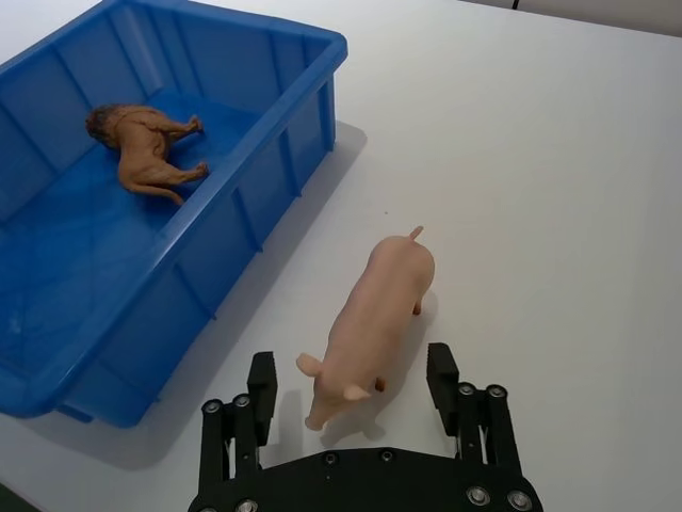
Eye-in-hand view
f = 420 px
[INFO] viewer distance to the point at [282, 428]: 18.9 centimeters
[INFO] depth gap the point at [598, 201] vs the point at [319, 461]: 14.7 centimeters
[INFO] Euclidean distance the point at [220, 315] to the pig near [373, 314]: 9.6 centimeters
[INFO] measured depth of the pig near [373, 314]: 16.8 centimeters
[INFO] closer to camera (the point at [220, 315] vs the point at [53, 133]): the point at [220, 315]
